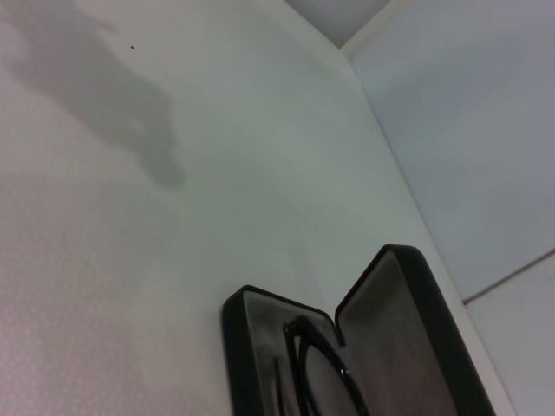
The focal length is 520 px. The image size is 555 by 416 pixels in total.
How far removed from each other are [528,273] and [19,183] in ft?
1.232

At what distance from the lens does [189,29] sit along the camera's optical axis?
0.366 meters

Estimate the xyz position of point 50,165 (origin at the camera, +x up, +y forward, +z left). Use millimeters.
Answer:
(17, 207, 91)

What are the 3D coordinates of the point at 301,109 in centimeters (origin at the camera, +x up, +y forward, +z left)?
(8.3, 43.6, -1.5)

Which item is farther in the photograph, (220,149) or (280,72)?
(280,72)

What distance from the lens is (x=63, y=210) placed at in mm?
199

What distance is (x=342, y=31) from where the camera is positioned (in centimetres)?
65.5

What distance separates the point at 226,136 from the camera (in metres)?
0.319

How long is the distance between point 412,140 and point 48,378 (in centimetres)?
44.6

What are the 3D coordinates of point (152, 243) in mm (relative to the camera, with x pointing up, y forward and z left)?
(-14, 222, 55)

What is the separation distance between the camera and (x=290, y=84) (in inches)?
17.80

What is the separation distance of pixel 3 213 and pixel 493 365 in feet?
1.231

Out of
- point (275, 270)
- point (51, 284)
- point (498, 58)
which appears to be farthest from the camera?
point (498, 58)

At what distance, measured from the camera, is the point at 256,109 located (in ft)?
1.215

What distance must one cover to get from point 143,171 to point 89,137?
0.090 ft

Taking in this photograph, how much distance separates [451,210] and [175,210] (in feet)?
1.031

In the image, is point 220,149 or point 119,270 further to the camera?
point 220,149

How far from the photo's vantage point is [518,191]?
1.468 ft

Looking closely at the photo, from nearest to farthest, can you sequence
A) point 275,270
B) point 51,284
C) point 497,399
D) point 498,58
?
1. point 51,284
2. point 275,270
3. point 497,399
4. point 498,58

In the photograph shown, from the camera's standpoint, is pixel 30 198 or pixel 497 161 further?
pixel 497 161

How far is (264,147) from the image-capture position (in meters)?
0.346

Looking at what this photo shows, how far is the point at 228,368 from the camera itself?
208mm

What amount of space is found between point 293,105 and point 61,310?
294mm
